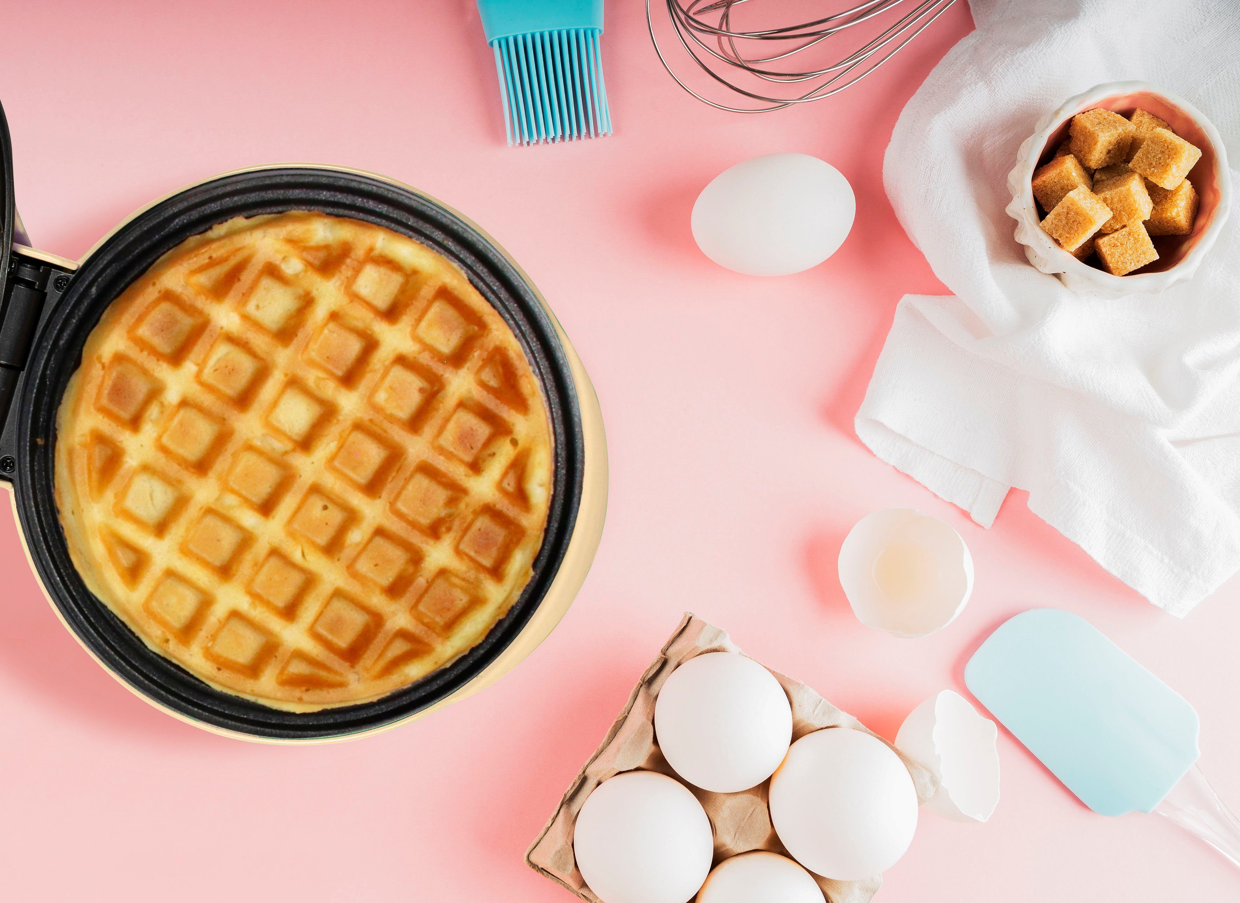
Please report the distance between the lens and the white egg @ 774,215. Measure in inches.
About 13.0 in

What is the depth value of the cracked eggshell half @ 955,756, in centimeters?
About 33.4 cm

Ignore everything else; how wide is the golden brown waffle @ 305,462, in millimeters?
About 156 mm

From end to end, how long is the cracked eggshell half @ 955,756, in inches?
About 1.8 in

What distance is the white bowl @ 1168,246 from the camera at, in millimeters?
About 333 mm

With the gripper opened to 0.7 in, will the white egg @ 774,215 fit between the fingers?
No

